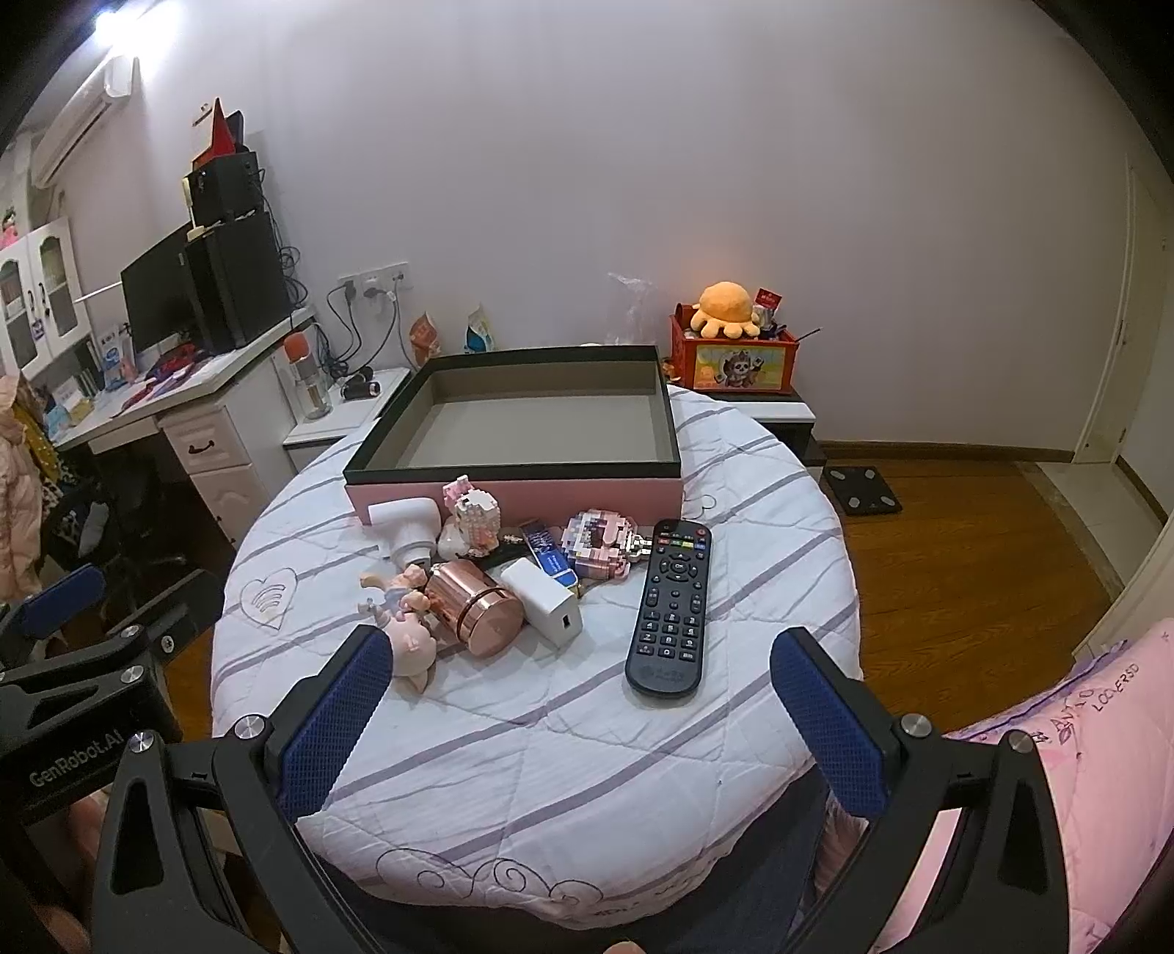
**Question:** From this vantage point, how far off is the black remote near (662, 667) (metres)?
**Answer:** about 0.248 metres

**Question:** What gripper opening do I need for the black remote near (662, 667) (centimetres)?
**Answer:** about 4.2 centimetres

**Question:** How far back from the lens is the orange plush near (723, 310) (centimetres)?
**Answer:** about 105.7 centimetres

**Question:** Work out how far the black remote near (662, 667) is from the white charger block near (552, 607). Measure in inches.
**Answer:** about 2.9 inches

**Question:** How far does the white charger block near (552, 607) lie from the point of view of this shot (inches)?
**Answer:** about 10.3 inches

